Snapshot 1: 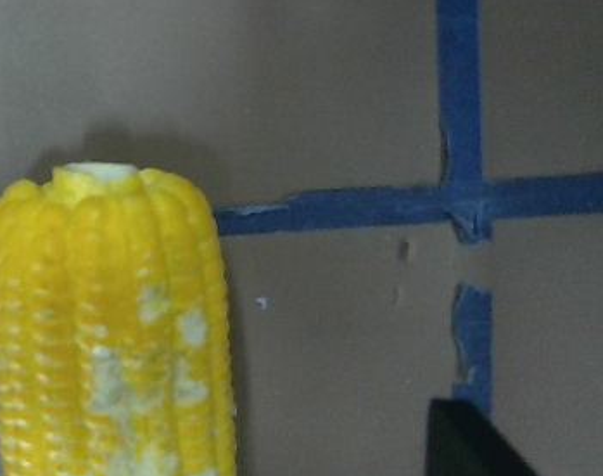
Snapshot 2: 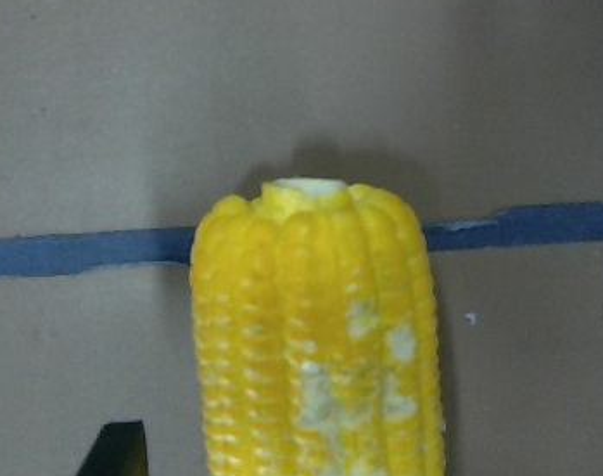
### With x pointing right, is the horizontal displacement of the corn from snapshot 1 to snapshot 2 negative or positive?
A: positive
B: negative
A

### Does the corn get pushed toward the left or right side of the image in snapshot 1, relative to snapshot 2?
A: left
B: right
A

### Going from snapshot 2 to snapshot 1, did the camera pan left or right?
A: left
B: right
B

